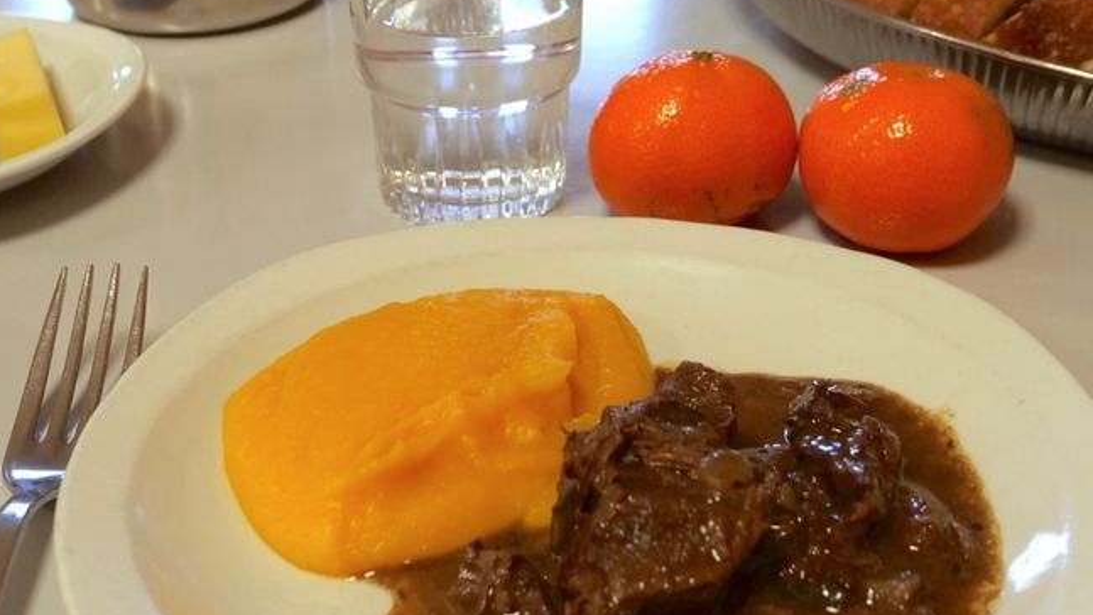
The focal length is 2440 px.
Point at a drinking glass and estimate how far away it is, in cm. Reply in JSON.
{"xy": [468, 51], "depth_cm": 69.8}
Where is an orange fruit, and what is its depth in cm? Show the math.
Location: (906, 156)
Endpoints: (801, 156), (1014, 154)
Size in pixels = √((1014 - 801)² + (156 - 154)²) = 213 px
Actual size ≈ 5.8 cm
Distance from the camera = focal length · actual size / size in pixels = 2440 · 5.8 / 213 = 66.4 cm
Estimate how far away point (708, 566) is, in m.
0.535
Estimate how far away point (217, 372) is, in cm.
60.0
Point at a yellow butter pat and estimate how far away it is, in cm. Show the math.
Location: (16, 95)
Endpoints: (4, 38), (31, 151)
Size in pixels = √((31 - 4)² + (151 - 38)²) = 116 px
Actual size ≈ 3.5 cm
Distance from the camera = focal length · actual size / size in pixels = 2440 · 3.5 / 116 = 73.6 cm
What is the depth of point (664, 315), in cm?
63.2
